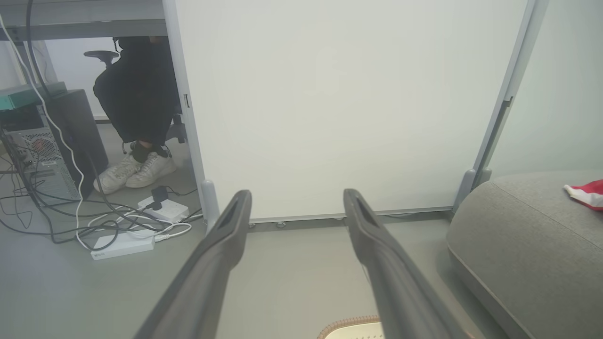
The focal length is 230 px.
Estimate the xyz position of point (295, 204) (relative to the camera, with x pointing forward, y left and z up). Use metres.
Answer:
(0.819, 0.025, -0.086)

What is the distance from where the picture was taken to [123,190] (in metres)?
1.152

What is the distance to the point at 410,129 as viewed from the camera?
74.2 centimetres

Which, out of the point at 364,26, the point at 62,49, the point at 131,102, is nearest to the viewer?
the point at 364,26

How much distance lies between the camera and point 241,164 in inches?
28.50

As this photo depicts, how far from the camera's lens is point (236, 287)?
0.666 metres

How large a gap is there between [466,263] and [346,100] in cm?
55.3

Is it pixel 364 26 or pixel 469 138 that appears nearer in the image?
pixel 364 26

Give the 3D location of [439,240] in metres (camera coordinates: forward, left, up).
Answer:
(0.853, -0.518, -0.229)

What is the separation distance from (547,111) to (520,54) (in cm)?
26.7

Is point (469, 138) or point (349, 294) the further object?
point (469, 138)

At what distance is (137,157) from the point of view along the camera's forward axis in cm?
118.0

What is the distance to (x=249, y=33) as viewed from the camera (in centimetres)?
56.1

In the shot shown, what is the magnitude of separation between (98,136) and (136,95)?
0.540m

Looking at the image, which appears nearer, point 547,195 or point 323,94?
point 547,195

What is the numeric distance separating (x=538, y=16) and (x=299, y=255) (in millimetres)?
1037

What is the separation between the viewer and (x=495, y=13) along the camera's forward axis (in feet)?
2.000

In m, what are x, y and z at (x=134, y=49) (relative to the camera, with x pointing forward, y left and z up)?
(1.075, 0.817, 0.640)

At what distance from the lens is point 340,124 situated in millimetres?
703

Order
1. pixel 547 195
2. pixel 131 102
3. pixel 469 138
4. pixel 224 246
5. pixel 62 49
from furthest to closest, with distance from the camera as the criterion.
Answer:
pixel 62 49 > pixel 131 102 > pixel 469 138 > pixel 547 195 > pixel 224 246

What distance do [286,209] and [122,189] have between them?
93.3 centimetres

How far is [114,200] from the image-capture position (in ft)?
3.503

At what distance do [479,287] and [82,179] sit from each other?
1596 millimetres
